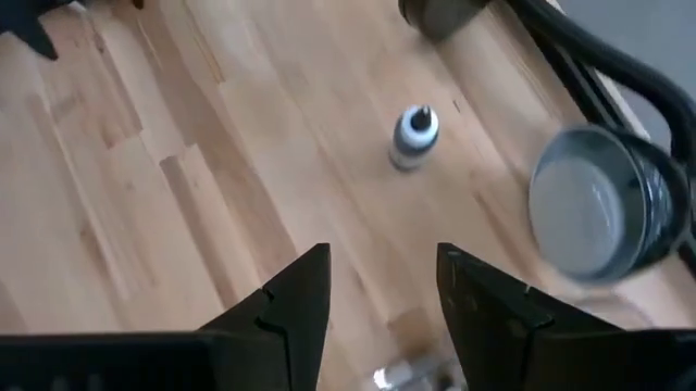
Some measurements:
I'd like the distance from the camera to pixel (666, 164). In inches, please.
Answer:
9.3 inches.
pixel (591, 134) or pixel (474, 17) nearer to camera
Answer:
Pixel (591, 134).
How much distance separates the camera from pixel (255, 125)? In inches, please.
Answer:
14.4 inches.
If you stretched a string from pixel (340, 329) straight to pixel (591, 134), how long would it be? In inches, please.
Answer:
10.5 inches.
Q: distance between pixel (299, 118) and pixel (666, 164)? In inches, please.
Answer:
11.9 inches.
